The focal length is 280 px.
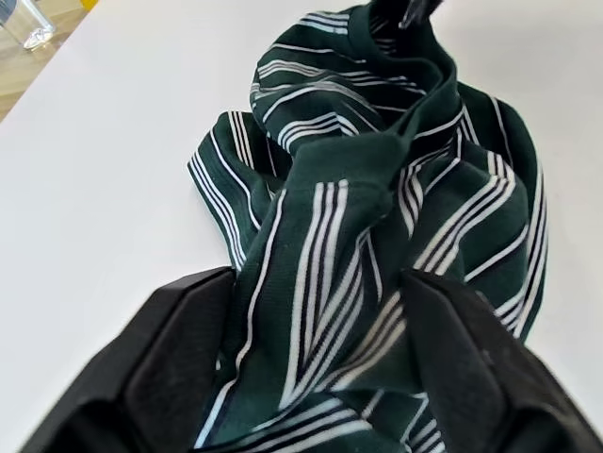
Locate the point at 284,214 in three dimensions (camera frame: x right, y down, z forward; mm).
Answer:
(-8, -10, 89)

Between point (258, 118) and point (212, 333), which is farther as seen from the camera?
point (258, 118)

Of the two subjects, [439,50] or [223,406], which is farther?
[439,50]

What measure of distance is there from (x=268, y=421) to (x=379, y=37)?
0.156m

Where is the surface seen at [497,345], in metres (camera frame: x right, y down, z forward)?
(0.039, 0.020, 0.058)

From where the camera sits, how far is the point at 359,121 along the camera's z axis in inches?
4.87

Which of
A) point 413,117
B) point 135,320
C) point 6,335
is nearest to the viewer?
point 135,320

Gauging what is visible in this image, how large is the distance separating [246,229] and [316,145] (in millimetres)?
59

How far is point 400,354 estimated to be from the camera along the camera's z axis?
0.283ft

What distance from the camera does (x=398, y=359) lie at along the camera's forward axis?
8.5cm

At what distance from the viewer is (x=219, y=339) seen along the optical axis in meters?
0.082

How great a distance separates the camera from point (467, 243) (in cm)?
10.7

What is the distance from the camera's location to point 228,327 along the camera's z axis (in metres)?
0.087

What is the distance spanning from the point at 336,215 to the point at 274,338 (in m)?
0.039

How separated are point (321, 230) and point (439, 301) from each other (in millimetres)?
36

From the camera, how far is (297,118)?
125 millimetres

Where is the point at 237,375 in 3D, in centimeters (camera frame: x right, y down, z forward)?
(-2.0, 3.6, 8.0)

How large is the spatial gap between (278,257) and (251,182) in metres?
0.071

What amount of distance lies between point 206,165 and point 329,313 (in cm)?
11.9

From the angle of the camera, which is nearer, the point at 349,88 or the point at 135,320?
the point at 135,320

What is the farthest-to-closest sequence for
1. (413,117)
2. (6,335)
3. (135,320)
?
(6,335)
(413,117)
(135,320)

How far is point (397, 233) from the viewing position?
0.324ft

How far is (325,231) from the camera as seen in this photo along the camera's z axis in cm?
8.4
